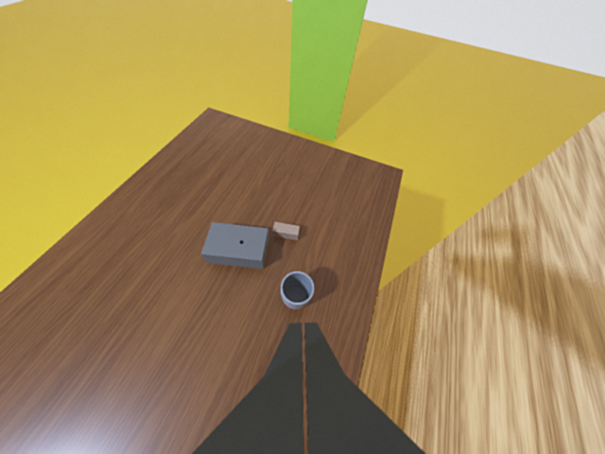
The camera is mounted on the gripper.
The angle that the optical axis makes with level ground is 58°.
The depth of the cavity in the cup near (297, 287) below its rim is 5.3 centimetres.
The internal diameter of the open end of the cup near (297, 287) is 4.7 centimetres.
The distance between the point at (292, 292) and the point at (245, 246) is 11.7 centimetres.
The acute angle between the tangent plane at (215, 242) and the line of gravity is 90°.
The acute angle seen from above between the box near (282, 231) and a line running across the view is 9°.
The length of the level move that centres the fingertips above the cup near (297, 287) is 9.1 centimetres.
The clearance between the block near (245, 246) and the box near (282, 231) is 0.9 centimetres.
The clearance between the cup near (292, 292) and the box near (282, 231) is 9.0 centimetres.
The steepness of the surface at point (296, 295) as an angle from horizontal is 0°.
